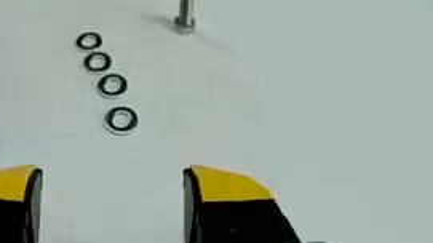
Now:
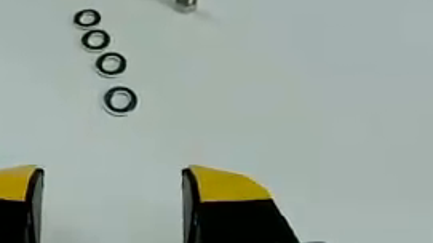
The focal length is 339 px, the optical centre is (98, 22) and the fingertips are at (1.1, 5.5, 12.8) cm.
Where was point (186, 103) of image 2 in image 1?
[185, 120]
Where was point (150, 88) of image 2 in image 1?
[150, 107]
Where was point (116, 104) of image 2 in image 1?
[117, 124]
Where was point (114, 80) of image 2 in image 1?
[115, 101]
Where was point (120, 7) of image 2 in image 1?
[121, 29]
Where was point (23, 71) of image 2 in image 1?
[26, 92]
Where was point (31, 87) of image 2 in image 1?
[34, 107]
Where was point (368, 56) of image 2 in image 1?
[365, 69]
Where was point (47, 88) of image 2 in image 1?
[50, 108]
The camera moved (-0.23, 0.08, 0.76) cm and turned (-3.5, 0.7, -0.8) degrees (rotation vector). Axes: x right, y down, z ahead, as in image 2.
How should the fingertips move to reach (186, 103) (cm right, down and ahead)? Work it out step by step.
Match in image 1: (185, 120)
Lens distortion: small
Corrected for the turn = (185, 120) rotated by (3.5, -0.7, 0.8) degrees = (178, 99)
Shift in x = 178 - 186 = -8 px, too small to triangulate
Depth by eye ≈ 18.8 cm
Right of the camera ≈ 5.1 cm
Down from the camera ≈ 4.7 cm
From the fingertips = (right, down, depth) - fingertips = (5.1, 4.7, 18.8) - (1.1, 5.5, 12.8) = (4.0, -0.8, 6.0) cm
If I closed now, would that point be between the fingertips? no
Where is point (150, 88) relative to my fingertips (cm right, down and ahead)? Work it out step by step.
Match in image 1: (150, 107)
Lens distortion: small
Corrected for the turn = (150, 107) rotated by (3.5, -0.7, 0.8) degrees = (144, 86)
Shift in x = 144 - 150 = -6 px, too small to triangulate
Depth by eye ≈ 19.8 cm
Right of the camera = (x - centre x) · depth / focal length = (150 - 98) · 19.8 / 339 = 3.0 cm
Down from the camera = (y - centre y) · depth / focal length = (88 - 22) · 19.8 / 339 = 3.9 cm
From the fingertips = (right, down, depth) - fingertips = (3.0, 3.9, 19.8) - (1.1, 5.5, 12.8) = (1.9, -1.6, 7.0) cm
If I closed now, would that point be between the fingertips? no
